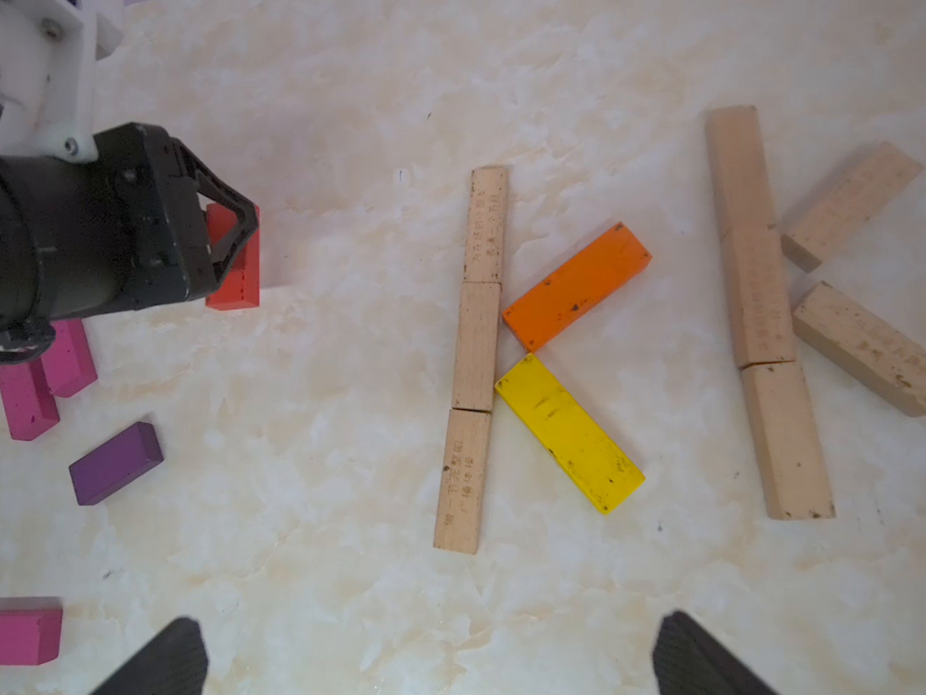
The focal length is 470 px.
**What's the distance from the claw tips to the magenta painted block at (9,638) in mm? Answer in JSON.**
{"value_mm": 362}

**How far must the end effector travel sideways and vertically to aim directly at the orange block at (605,265) in mm? Answer in JSON. Positive means right and up.**
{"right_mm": 109, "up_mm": 17}

**Measure the gap from the fingertips to the yellow block at (577,442). Report lengths in mm. Answer in JSON.**
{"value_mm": 192}

**If the gripper moves 100 millimetres in the direction it points, is it still short of the orange block at (605,265), or not? Answer in JSON.**
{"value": true}

